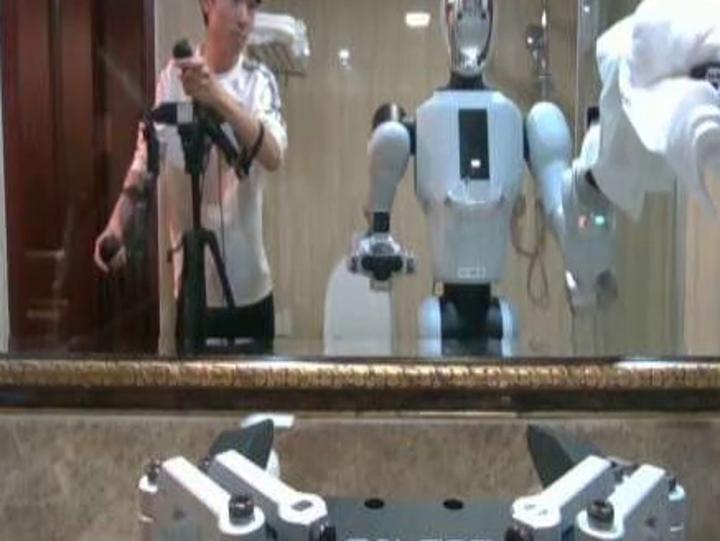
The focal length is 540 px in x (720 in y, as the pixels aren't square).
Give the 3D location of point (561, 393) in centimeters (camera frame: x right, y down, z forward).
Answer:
(24.5, 11.2, 64.1)

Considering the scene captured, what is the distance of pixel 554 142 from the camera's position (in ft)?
2.244

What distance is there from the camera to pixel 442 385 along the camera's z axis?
0.642m

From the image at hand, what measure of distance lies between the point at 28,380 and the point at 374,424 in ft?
1.388

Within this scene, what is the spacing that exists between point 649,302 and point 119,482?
92.52 inches

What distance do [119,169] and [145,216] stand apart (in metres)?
0.410

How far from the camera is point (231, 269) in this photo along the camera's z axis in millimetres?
1776

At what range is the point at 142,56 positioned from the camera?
2.000 m

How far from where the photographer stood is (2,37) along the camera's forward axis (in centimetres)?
126.0

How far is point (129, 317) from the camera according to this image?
2025mm

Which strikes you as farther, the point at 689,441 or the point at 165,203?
the point at 165,203

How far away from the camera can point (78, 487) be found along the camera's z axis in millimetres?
668

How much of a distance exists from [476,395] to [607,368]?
15.6cm

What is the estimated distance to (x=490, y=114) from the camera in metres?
0.640

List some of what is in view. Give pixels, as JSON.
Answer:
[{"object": "mirror", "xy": [38, 188]}, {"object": "towel", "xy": [673, 89]}]

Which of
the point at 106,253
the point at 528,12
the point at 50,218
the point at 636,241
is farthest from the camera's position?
the point at 528,12

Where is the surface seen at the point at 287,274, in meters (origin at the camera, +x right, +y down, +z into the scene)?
(-0.431, 0.015, 3.164)
